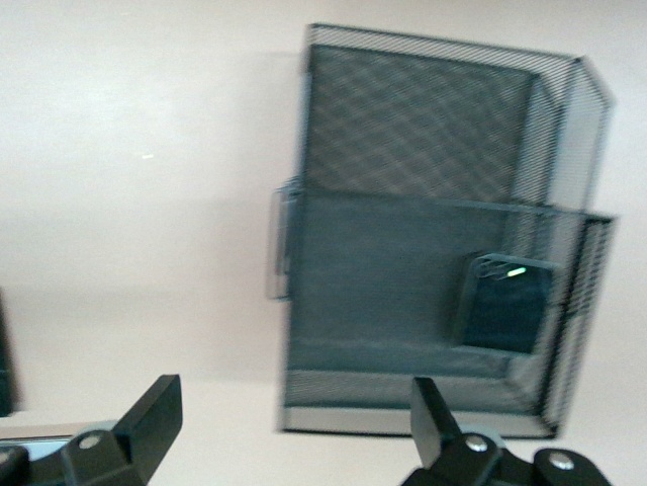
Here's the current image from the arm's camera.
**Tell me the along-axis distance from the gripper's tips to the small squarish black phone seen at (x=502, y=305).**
6.0in

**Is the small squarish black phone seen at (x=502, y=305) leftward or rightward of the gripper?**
right

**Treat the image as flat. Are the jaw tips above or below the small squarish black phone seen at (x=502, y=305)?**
below

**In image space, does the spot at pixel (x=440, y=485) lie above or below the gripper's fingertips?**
below

